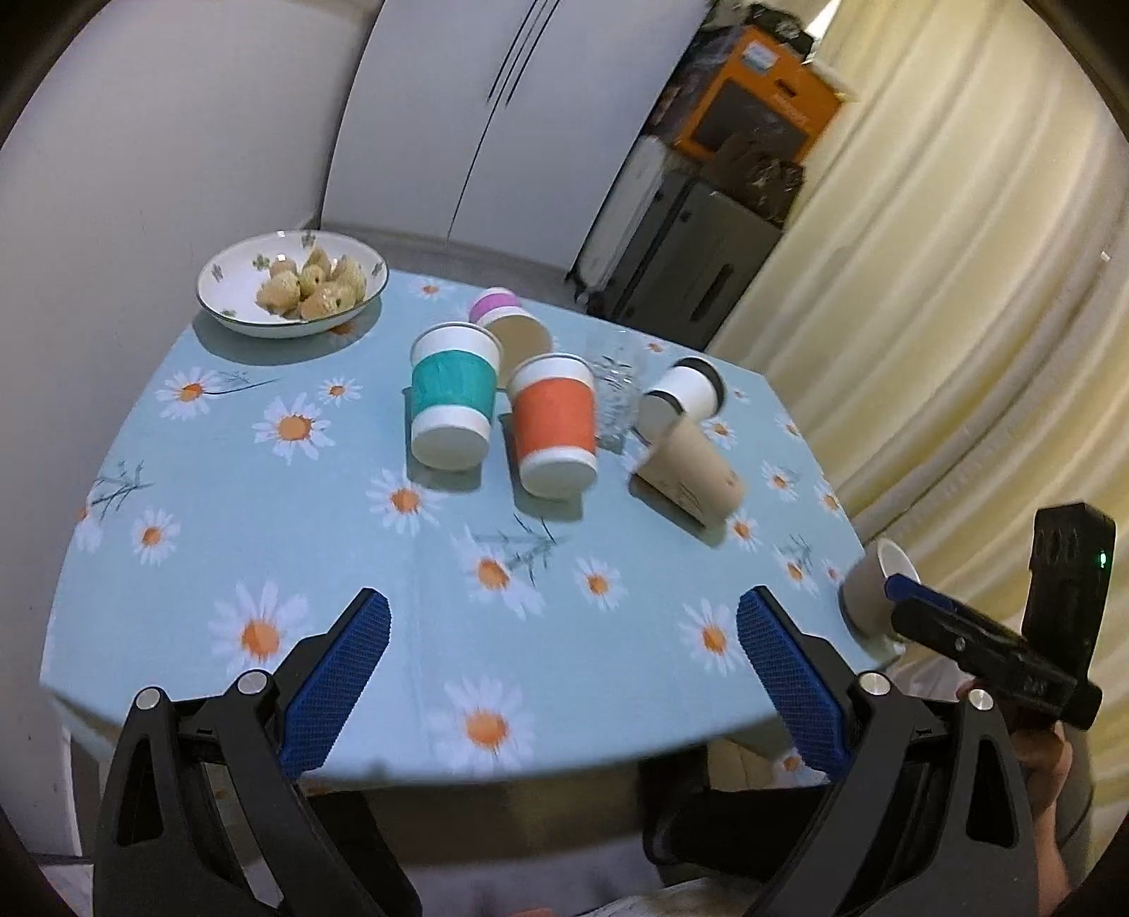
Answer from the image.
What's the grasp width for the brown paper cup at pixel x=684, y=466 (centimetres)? 5.7 cm.
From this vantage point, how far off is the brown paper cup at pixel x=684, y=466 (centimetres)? 34.3 cm.
